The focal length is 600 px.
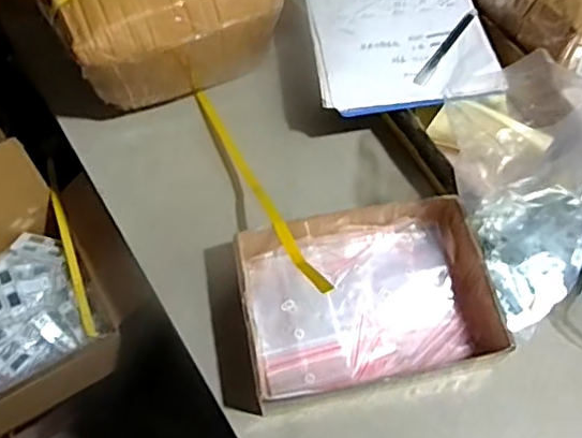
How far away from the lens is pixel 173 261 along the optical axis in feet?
2.262

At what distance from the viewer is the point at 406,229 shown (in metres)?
0.689

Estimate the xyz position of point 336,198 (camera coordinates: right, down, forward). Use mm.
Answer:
(58, -28, 754)

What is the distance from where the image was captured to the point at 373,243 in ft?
2.201

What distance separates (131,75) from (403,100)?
1.012 feet

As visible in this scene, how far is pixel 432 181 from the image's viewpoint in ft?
2.270

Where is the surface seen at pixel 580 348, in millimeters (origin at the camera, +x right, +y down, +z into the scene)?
(307, 134, 640)

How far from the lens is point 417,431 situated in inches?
24.03

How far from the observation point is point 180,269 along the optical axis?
2.248ft

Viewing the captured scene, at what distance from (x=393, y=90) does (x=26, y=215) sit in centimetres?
57.9

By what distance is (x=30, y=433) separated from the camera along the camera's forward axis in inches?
48.07

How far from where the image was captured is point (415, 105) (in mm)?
684

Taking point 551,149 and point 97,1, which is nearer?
point 97,1

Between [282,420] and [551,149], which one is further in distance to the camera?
[551,149]

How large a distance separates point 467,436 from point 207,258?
1.080ft

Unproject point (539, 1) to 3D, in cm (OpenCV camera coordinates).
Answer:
(29.2, -25.6, 68.1)

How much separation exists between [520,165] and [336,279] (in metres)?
0.236

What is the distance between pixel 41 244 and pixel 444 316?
604 mm

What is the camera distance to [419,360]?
61.3cm
